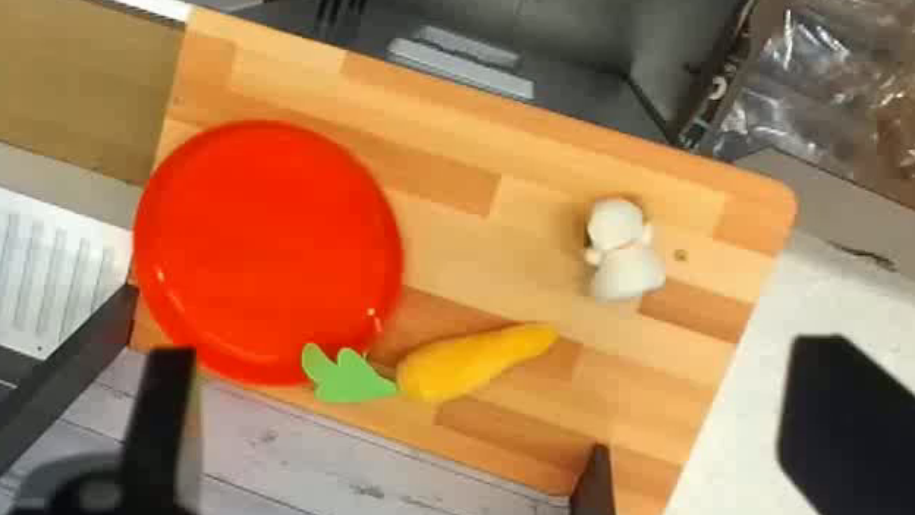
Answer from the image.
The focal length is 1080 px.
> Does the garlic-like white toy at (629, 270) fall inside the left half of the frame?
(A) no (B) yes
(A) no
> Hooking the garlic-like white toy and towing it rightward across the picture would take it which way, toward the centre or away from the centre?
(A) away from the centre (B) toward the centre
(A) away from the centre
